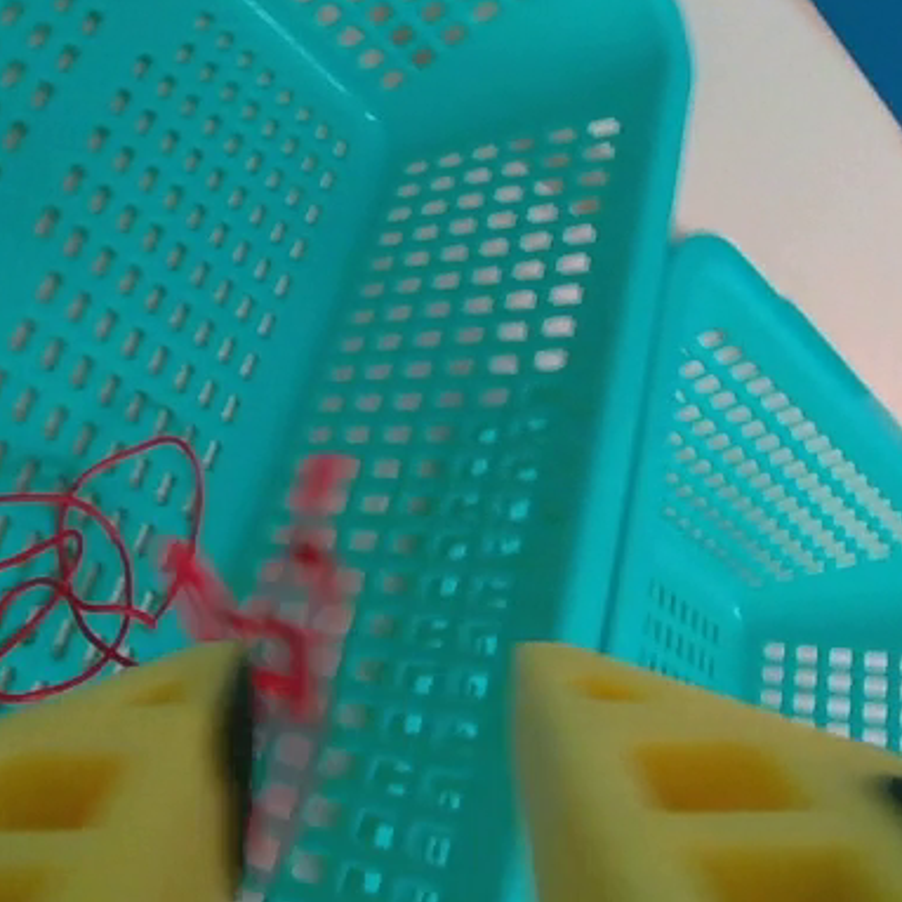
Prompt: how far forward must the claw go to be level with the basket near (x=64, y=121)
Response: 0.180 m

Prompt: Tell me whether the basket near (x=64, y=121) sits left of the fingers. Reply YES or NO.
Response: YES

